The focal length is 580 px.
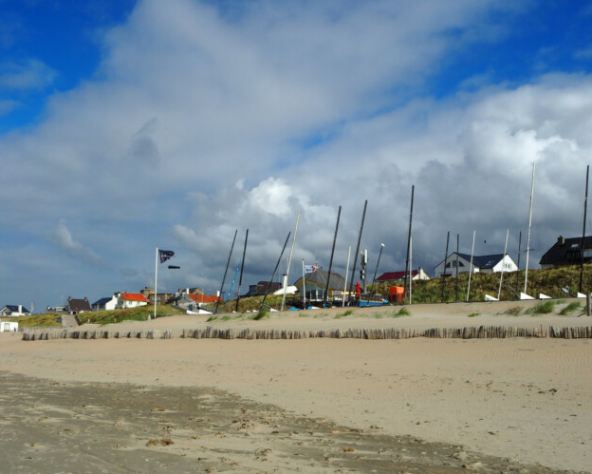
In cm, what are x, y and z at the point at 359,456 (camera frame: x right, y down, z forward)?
(72, 249, 649)

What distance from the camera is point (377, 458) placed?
6.42m

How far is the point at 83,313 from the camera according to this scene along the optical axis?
78.9m

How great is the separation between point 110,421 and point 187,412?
132cm

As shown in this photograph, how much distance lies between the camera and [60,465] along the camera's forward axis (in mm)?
5880

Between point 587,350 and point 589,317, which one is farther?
point 589,317

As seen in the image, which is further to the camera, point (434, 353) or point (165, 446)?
point (434, 353)

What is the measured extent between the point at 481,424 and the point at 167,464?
4493 mm

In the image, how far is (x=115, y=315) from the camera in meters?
61.9

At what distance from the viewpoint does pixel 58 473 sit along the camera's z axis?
5603mm

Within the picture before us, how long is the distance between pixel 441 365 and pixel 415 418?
17.3 feet

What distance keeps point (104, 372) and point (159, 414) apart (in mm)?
7463

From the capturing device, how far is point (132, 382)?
13.7 m

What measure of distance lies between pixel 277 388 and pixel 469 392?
3908 mm

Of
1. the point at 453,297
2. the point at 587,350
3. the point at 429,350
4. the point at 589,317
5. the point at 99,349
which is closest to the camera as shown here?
the point at 587,350

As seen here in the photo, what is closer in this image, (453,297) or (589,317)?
(589,317)

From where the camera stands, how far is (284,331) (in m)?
20.9

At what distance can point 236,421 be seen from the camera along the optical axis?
335 inches

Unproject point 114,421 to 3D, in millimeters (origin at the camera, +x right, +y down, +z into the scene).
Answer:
(-2677, 2717, 8458)

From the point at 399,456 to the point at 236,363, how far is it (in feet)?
35.3

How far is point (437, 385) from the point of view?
37.5 ft

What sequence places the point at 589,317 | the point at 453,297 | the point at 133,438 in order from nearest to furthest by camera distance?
1. the point at 133,438
2. the point at 589,317
3. the point at 453,297

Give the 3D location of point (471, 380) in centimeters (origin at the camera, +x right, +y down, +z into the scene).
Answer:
(358, 294, 1171)
